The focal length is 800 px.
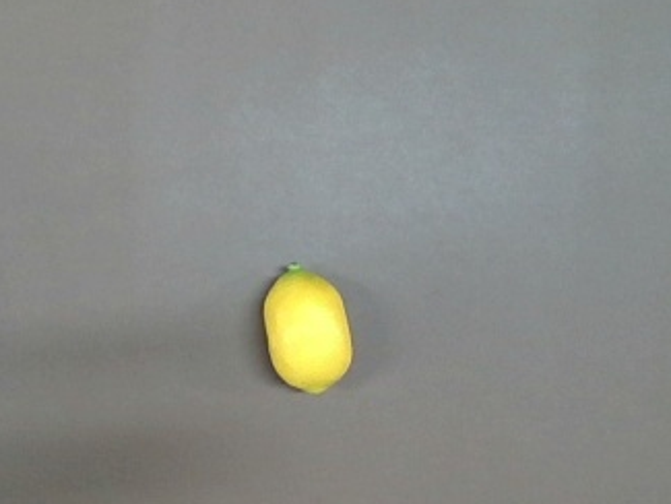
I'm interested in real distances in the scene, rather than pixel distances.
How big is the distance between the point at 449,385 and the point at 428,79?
22.9 centimetres

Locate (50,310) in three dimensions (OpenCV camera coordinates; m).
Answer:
(-0.215, 0.044, 0.583)

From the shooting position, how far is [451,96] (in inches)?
24.07

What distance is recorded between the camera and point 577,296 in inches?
24.60

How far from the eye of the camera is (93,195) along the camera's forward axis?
585 millimetres

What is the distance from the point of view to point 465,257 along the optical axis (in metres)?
0.615

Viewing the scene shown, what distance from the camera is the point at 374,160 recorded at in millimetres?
606

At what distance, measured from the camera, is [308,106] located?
1.970ft

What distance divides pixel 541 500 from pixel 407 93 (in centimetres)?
32.8

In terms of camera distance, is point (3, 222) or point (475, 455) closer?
point (3, 222)

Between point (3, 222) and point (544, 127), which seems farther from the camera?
point (544, 127)

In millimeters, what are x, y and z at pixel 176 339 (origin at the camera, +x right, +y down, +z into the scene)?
(-121, 67, 594)

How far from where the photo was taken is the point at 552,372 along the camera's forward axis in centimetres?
62.4

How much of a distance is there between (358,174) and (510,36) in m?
0.150

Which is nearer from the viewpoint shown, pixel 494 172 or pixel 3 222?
pixel 3 222

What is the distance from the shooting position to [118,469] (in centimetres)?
59.1

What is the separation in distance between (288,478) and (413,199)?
23.2 centimetres

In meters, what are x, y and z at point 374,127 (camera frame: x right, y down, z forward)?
(0.027, -0.091, 0.606)

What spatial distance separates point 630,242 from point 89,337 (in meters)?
0.414

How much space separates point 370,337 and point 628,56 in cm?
28.1

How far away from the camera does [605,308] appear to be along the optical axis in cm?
62.7
